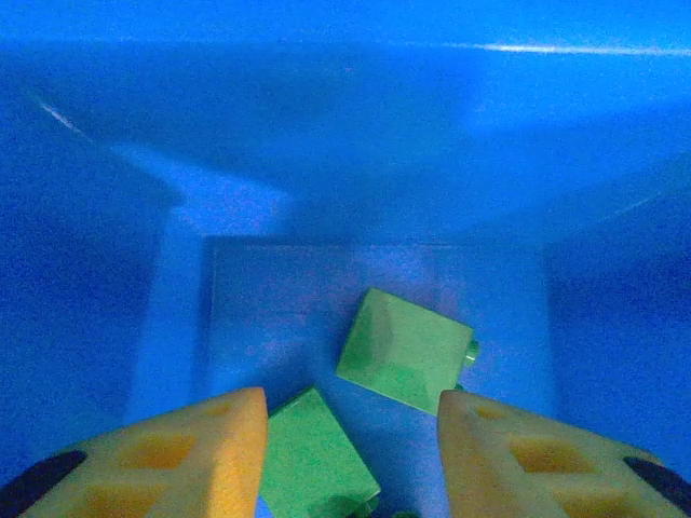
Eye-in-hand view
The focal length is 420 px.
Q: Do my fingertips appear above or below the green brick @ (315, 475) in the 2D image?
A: Above.
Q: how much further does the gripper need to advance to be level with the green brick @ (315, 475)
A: About 0.02 m.
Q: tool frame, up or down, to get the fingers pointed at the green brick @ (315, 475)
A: Down.
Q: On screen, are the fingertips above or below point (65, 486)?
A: Above.
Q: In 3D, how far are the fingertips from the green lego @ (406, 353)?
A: About 0.05 m.
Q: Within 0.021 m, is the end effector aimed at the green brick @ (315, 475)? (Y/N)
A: N.
